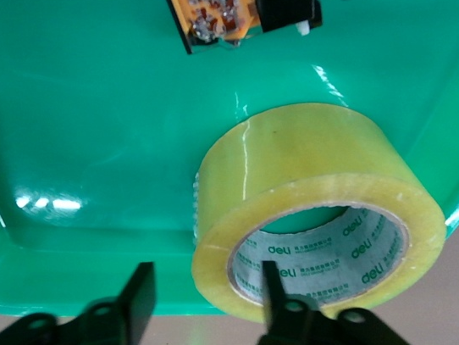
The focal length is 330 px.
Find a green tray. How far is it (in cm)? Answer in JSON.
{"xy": [89, 120], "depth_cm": 14.6}
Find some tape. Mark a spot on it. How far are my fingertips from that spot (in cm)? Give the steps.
Where the fingertips would meet: at (208, 277), depth ≈ 16.4 cm
Tape: at (298, 166), depth ≈ 12.1 cm
Ahead = object depth - fingertip depth = 12.1 - 16.4 = -4.3 cm
Right of the fingertips ≈ 3.6 cm
Down from the fingertips ≈ -5.7 cm
Distance = sqrt(ahead^2 + right^2 + down^2) = sqrt((-4.3)^2 + 3.6^2 + (-5.7)^2) = 8.0 cm
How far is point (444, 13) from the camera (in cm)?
12.6
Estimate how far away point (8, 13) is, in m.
0.115
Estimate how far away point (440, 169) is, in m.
0.164
